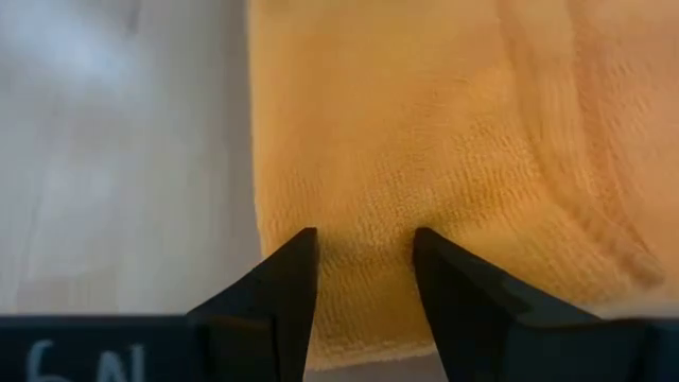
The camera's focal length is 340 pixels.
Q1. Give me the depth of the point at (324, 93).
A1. 126 mm

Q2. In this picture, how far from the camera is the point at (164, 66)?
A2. 145 mm

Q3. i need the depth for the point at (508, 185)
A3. 108 mm

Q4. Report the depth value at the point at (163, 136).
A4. 136 mm

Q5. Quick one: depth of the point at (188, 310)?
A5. 115 mm

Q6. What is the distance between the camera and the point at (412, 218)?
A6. 109 mm

